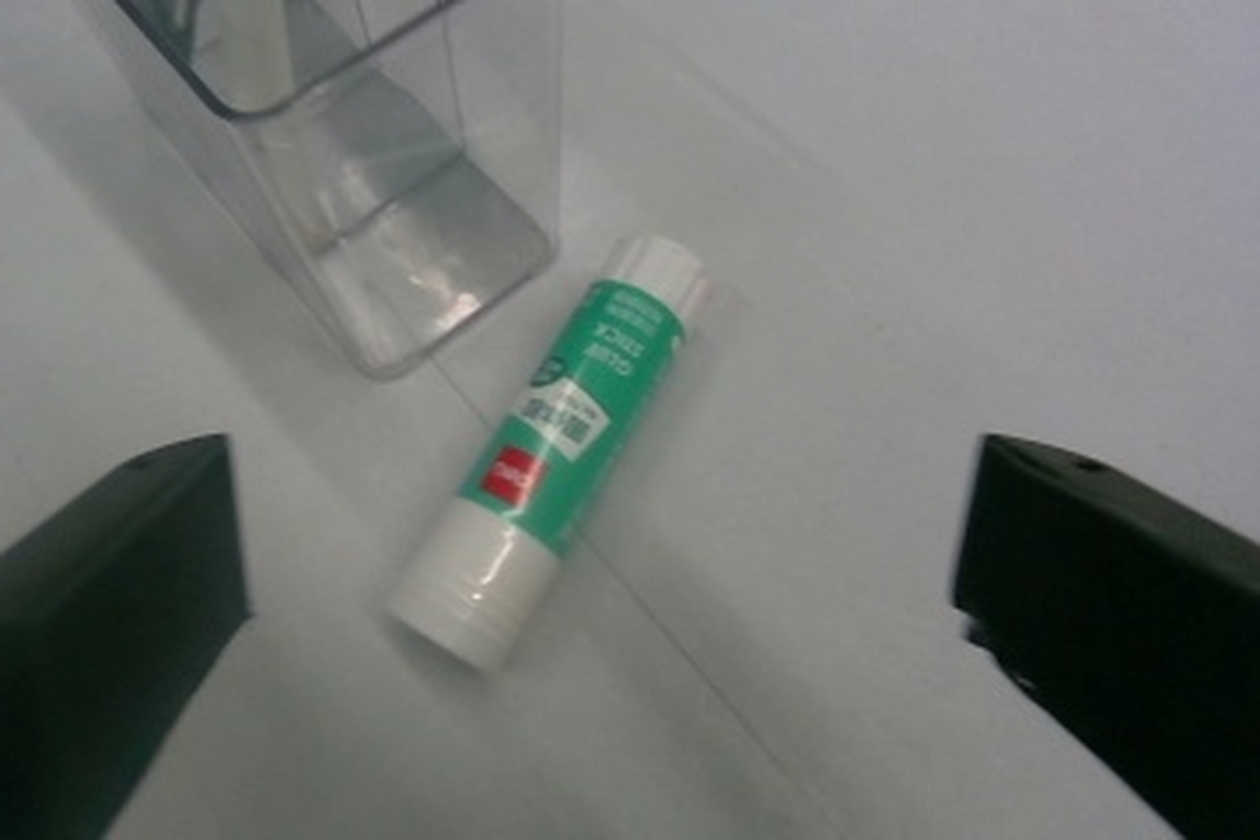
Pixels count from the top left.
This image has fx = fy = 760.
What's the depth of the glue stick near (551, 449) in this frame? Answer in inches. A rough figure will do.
6 in
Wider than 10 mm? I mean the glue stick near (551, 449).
yep
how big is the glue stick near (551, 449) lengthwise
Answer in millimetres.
96 mm
